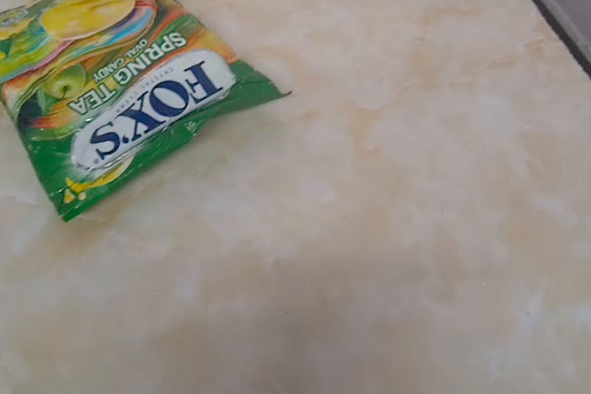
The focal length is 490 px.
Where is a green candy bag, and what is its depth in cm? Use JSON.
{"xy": [109, 73], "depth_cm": 26.9}
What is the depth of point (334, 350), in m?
0.214
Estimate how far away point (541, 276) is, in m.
0.241
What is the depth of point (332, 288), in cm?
23.0
